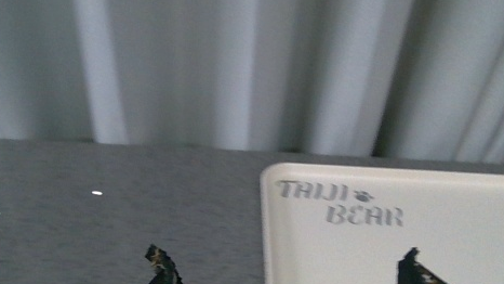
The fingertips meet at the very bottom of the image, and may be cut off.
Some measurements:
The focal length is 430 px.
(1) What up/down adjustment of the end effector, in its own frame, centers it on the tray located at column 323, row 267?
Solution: down 18.8 cm
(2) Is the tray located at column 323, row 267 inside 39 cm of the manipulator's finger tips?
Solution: yes
